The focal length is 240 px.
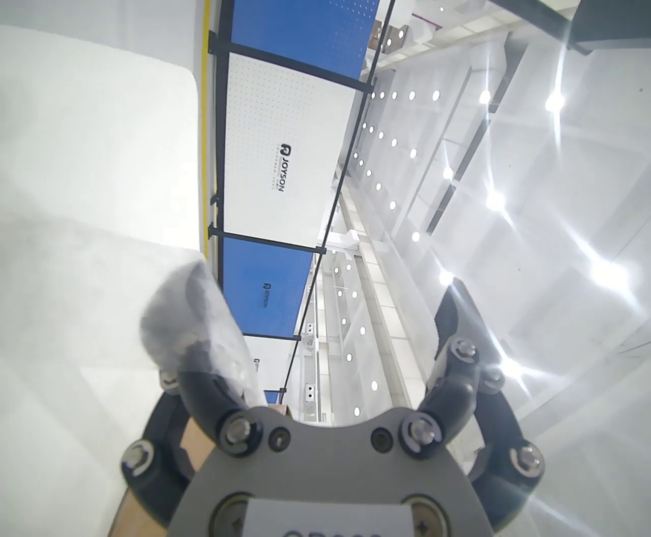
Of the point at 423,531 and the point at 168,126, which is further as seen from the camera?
the point at 168,126

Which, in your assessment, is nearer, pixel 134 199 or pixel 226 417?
pixel 226 417

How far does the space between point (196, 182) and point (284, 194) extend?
6.928ft

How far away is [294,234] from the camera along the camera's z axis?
2552mm

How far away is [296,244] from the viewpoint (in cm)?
261.7

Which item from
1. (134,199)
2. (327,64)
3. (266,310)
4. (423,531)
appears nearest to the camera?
(423,531)

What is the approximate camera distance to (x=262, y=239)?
8.350 feet

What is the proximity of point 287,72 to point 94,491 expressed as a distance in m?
2.26

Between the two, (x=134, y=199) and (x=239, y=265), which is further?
(x=239, y=265)

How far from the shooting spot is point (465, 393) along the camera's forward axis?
69 mm

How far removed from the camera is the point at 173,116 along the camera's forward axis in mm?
219

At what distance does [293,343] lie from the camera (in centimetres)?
339.4

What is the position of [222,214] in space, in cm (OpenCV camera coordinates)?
(-107.6, -53.0, 236.1)

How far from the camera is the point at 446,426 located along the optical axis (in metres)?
0.06

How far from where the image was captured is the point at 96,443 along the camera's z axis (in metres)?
0.18

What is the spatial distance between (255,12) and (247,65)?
31.6 centimetres

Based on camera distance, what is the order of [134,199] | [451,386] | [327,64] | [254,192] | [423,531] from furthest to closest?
[254,192], [327,64], [134,199], [451,386], [423,531]

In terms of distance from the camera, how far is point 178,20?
114.9cm

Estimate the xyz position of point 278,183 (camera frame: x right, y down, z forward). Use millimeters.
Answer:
(-491, -781, 2237)

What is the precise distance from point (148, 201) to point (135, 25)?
1.31 m

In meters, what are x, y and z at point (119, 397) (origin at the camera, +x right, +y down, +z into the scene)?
(-0.193, 0.118, 0.208)

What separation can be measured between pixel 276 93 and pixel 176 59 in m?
0.75

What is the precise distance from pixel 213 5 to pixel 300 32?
0.58 metres
